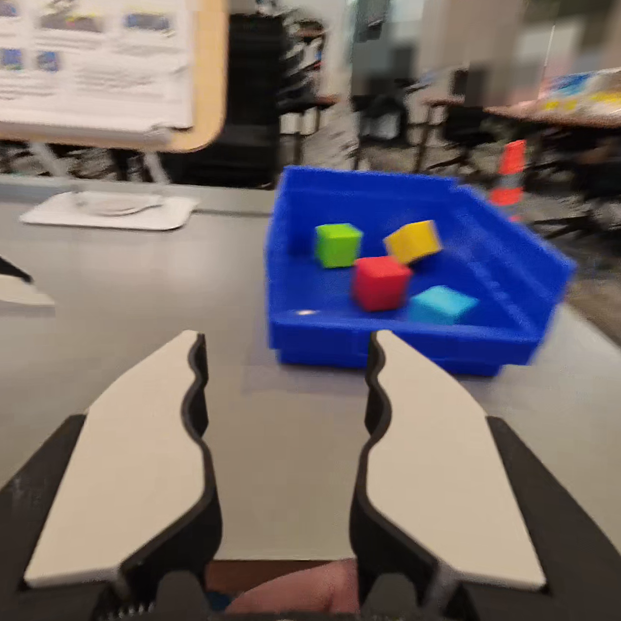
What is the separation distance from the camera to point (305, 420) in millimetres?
281

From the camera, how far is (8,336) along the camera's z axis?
13.21 inches

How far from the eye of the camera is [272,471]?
238 mm

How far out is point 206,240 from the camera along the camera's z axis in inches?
22.93

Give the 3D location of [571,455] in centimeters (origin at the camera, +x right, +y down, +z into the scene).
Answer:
(17.6, 10.3, 27.6)

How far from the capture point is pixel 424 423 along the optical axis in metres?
0.088

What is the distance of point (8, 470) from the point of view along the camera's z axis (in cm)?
21.9

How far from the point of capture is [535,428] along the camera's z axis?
297 mm

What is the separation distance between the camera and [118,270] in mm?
469

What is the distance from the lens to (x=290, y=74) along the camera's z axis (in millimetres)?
2001
